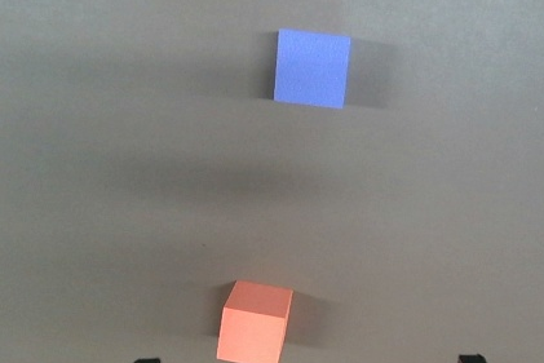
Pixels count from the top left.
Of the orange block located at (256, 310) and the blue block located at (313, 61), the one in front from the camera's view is the blue block.
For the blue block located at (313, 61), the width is 2.3 inches.
